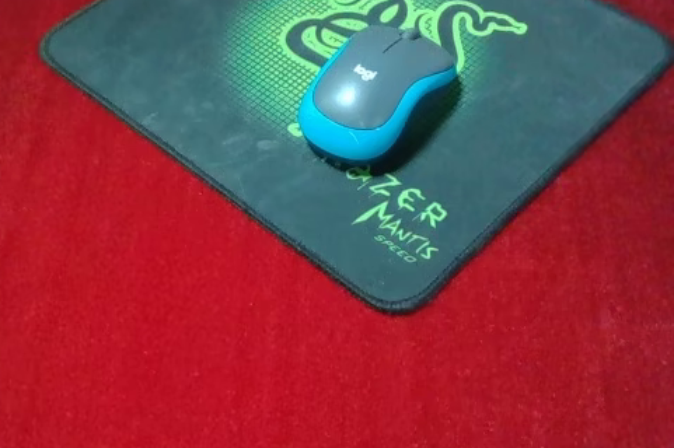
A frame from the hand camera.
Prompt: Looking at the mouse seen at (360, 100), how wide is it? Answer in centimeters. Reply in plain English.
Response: The width of the mouse seen at (360, 100) is 5.2 centimeters.

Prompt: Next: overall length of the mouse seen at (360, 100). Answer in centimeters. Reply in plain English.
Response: The longest side of the mouse seen at (360, 100) is approximately 8.3 centimeters.

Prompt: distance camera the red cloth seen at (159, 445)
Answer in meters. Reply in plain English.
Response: From where the picture was taken, the red cloth seen at (159, 445) is about 0.370 meters away.

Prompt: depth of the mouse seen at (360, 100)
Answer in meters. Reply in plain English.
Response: In this image, the depth of the mouse seen at (360, 100) is roughly 0.420 meters.

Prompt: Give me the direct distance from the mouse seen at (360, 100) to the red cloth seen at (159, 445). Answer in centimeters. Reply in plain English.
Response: Measured point to point, the mouse seen at (360, 100) and the red cloth seen at (159, 445) are 19.5 centimeters apart.

